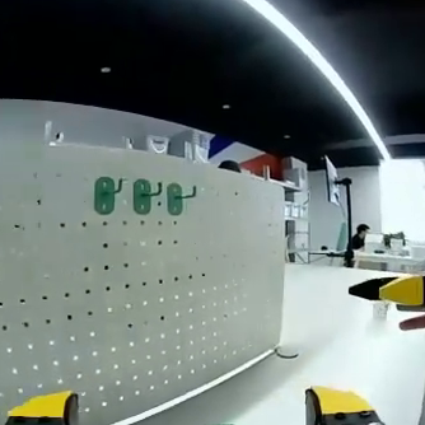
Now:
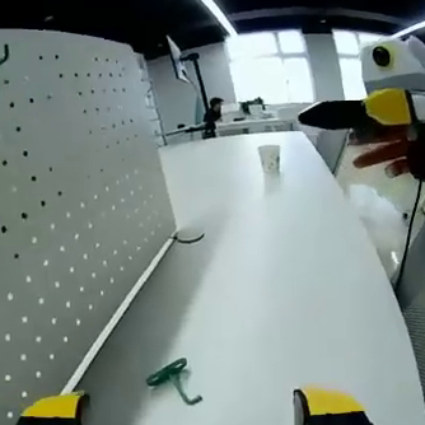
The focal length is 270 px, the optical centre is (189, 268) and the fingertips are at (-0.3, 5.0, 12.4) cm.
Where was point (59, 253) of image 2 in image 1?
[187, 329]
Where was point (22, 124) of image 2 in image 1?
[193, 238]
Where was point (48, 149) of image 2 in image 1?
[205, 260]
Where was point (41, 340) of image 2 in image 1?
[136, 379]
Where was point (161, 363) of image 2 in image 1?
[217, 423]
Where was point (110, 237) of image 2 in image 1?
[225, 332]
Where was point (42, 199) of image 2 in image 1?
[189, 291]
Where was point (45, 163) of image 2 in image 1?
[201, 268]
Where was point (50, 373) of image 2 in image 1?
[131, 401]
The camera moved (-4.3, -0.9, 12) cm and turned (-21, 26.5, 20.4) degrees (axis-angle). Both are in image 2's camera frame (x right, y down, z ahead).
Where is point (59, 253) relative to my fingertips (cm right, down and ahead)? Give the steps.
Match in image 1: (187, 329)
Lens distortion: too large to triangulate
Depth by eye: about 24.7 cm
Right of the camera: about -13.0 cm
Down from the camera: about -1.5 cm
From the fingertips = (right, down, depth) - fingertips = (-13.0, -1.5, 24.7) - (-0.3, 5.0, 12.4) = (-12.7, -6.5, 12.3) cm
If I closed now, would that point be between the fingertips? no
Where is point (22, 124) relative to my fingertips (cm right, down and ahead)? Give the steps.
Match in image 1: (193, 238)
Lens distortion: too large to triangulate
Depth by eye: about 18.4 cm
Right of the camera: about -15.2 cm
Down from the camera: about -13.2 cm
From the fingertips = (right, down, depth) - fingertips = (-15.2, -13.2, 18.4) - (-0.3, 5.0, 12.4) = (-14.9, -18.2, 6.0) cm
If I closed now, would that point be between the fingertips? no
